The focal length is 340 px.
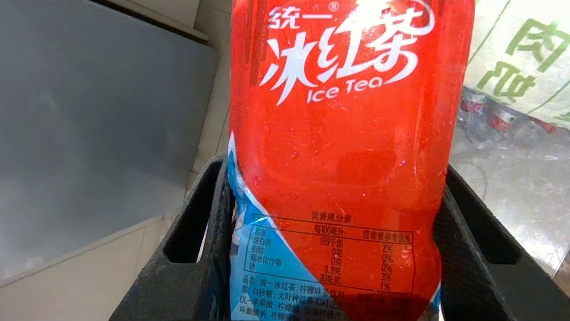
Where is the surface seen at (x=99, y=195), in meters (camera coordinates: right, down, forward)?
(-0.489, 0.093, 0.928)

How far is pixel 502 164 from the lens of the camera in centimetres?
97.8

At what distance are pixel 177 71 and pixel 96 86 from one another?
0.28m

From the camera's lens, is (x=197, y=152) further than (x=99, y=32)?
Yes

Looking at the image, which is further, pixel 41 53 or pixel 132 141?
pixel 132 141

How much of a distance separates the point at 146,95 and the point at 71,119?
8.58 inches

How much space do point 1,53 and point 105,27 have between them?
0.21 meters

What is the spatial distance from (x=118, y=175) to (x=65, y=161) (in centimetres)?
17.7

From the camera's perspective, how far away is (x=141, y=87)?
3.055 ft

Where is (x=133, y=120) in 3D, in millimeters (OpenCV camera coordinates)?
(-404, -105, 941)

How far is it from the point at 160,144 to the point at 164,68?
23.3 cm

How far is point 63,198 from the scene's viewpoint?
82.6cm

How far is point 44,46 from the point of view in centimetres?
67.4

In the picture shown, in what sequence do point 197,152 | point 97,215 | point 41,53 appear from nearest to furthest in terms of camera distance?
point 41,53
point 97,215
point 197,152

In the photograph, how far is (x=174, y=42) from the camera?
990 mm

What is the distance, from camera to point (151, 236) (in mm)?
1310

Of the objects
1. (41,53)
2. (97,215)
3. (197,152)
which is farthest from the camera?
(197,152)

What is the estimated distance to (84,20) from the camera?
0.73m

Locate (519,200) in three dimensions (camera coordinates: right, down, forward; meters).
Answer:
(0.702, 0.118, 0.983)

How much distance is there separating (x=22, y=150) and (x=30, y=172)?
0.06 metres

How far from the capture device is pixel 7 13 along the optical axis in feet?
1.99

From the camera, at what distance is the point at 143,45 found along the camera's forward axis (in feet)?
2.91
